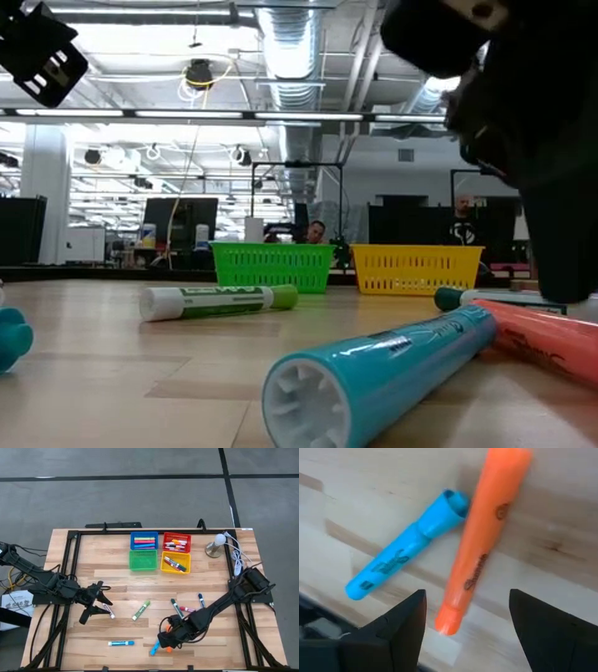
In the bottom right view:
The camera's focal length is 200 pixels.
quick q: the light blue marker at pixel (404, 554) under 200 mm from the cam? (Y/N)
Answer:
Y
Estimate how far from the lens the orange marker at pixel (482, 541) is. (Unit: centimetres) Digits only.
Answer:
10.1
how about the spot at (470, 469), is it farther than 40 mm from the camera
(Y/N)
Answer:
Y
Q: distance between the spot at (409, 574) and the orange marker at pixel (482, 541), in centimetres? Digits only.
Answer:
7.0
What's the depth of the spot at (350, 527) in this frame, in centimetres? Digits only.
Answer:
15.3
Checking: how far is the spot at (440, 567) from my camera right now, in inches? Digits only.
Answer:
5.4
